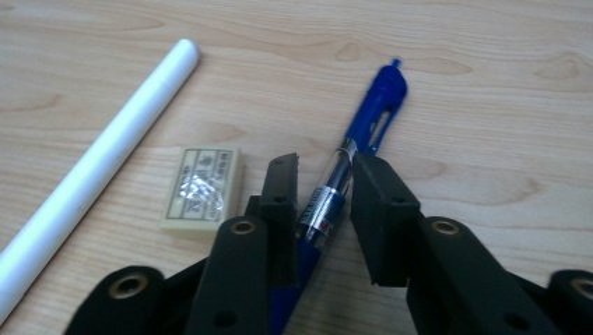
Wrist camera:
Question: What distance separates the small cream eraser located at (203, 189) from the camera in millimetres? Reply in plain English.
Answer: Close to 104 millimeters.

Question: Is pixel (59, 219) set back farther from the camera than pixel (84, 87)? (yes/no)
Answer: No.

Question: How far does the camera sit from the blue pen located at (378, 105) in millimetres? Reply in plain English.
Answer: That's 122 millimeters.

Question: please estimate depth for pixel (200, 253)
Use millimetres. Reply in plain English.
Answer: Roughly 105 millimeters.

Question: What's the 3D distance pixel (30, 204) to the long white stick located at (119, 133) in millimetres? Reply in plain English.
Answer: Roughly 44 millimeters in a straight line.

